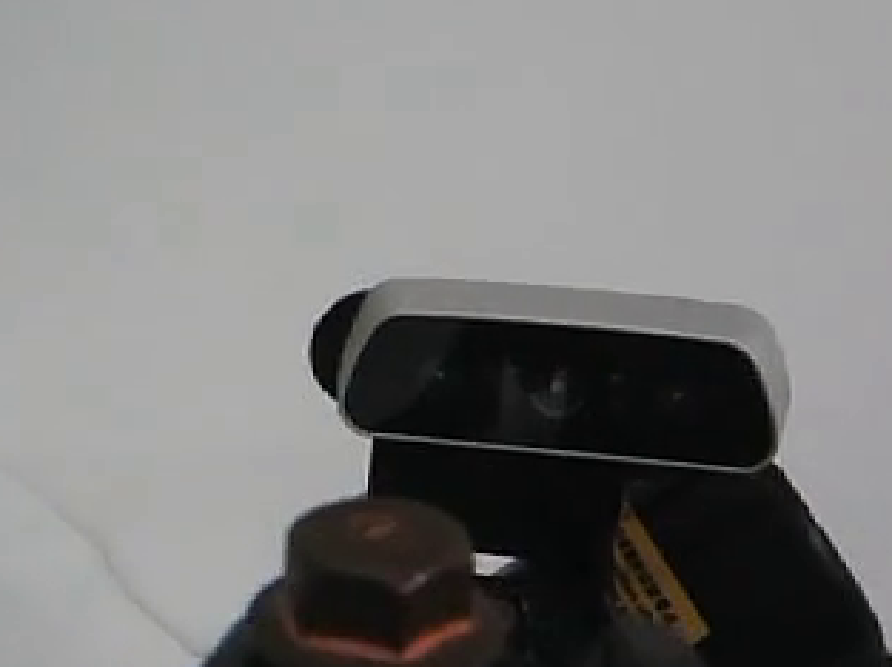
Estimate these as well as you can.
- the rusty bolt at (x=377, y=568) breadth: 1.3 cm.
